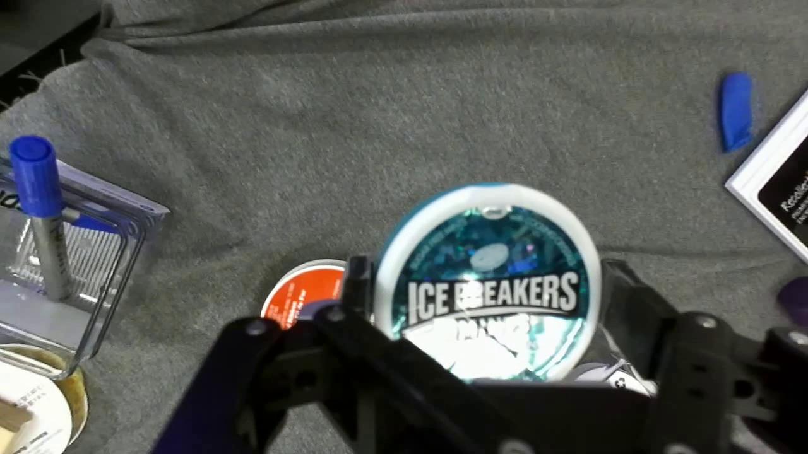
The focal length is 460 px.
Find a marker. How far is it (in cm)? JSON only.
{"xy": [44, 217], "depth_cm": 24.1}
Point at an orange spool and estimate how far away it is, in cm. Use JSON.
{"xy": [296, 294], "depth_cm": 35.6}
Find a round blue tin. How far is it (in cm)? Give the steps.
Location: (489, 255)
Opposite edges: (376, 279), (599, 283)
Apparent size = √((599 - 376)² + (283 - 279)²) = 223 px
Actual size ≈ 7.7 cm
Depth = focal length · actual size / apparent size = 460 · 7.7 / 223 = 15.9 cm
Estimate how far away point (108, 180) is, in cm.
34.9
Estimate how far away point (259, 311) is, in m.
0.379
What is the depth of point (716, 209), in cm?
41.1
